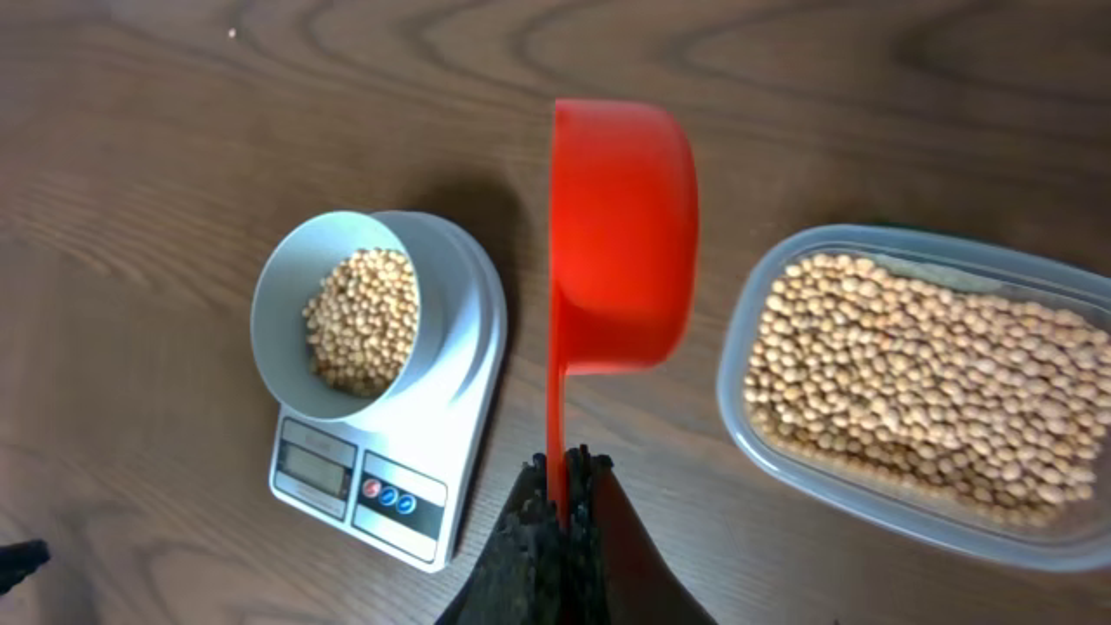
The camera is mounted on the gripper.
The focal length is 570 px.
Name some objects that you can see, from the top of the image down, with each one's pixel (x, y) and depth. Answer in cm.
white bowl: [292, 275]; 34.8 cm
white digital kitchen scale: [398, 490]; 36.4 cm
clear plastic container: [1080, 539]; 21.0 cm

